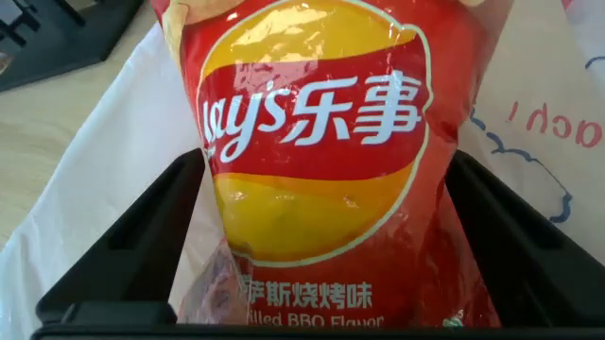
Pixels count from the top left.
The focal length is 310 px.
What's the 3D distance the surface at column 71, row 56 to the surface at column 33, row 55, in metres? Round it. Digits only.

0.08

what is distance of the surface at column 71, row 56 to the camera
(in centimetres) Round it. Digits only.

39

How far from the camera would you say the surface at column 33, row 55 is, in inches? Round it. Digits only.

16

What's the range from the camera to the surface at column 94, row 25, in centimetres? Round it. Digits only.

41

